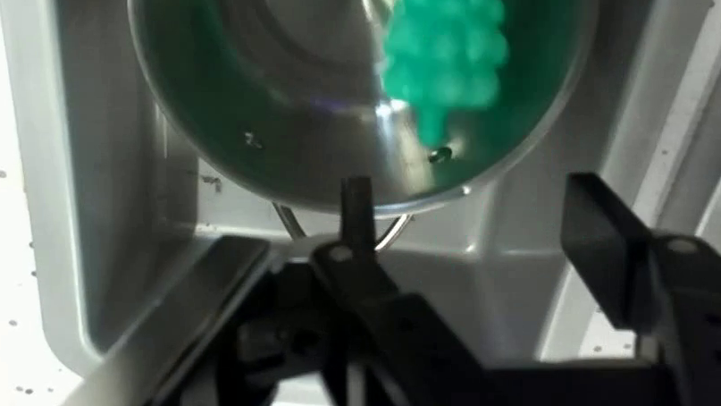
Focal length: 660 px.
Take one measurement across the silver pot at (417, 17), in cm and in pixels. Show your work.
True size ~ 12.9 cm
Edge pixels: (130, 17), (595, 17)
Apparent size = 595 - 130 = 465 px
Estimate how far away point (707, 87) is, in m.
0.189
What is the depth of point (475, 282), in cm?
28.0
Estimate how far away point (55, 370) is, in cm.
24.2
